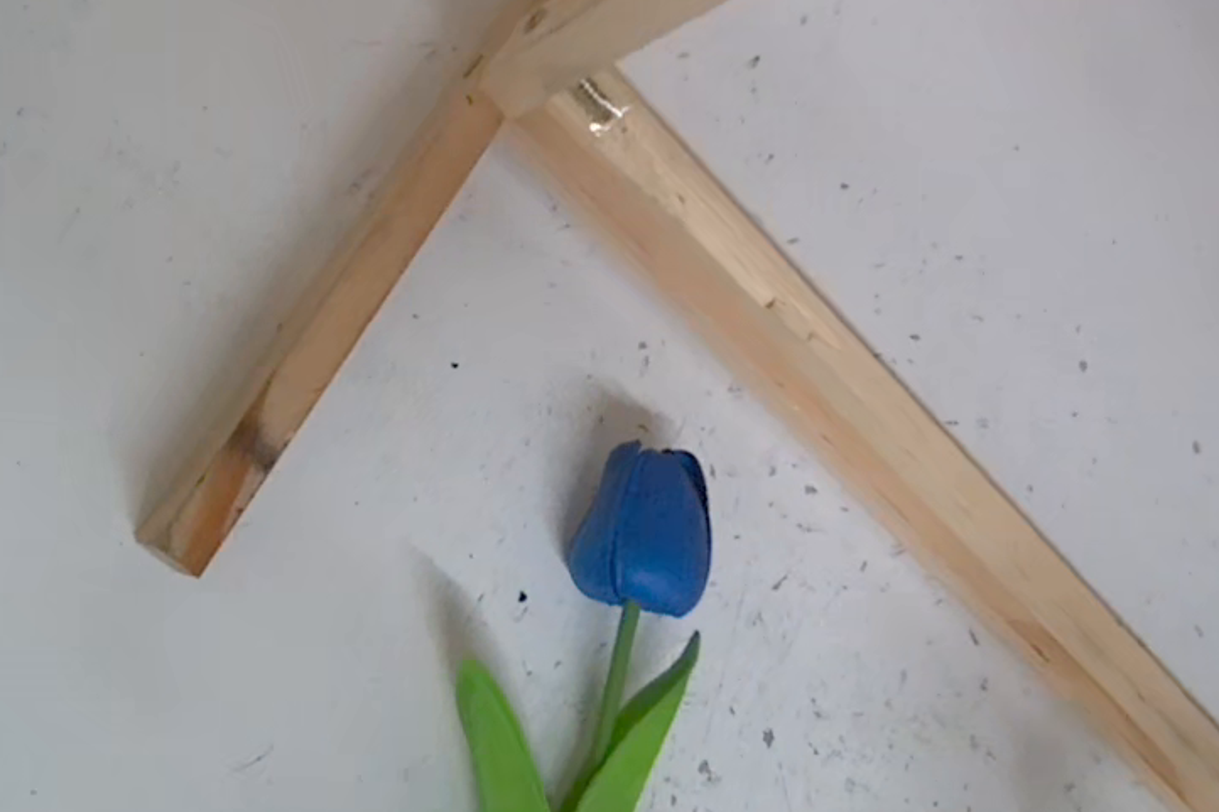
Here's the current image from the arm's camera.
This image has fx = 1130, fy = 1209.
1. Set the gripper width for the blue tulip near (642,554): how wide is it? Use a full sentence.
The real-world width of the blue tulip near (642,554) is close to 0.032 m.
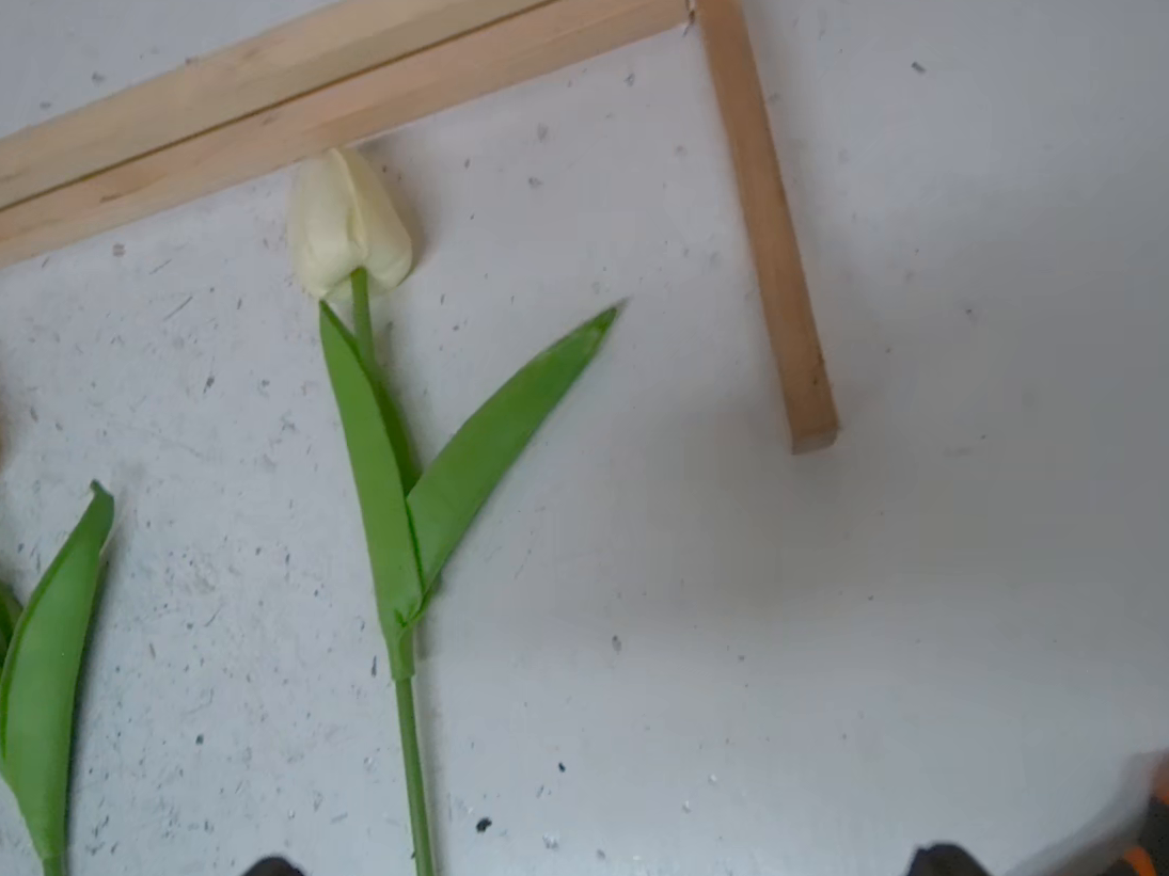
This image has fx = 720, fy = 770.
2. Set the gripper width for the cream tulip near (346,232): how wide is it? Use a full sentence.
The real-world width of the cream tulip near (346,232) is close to 0.035 m.
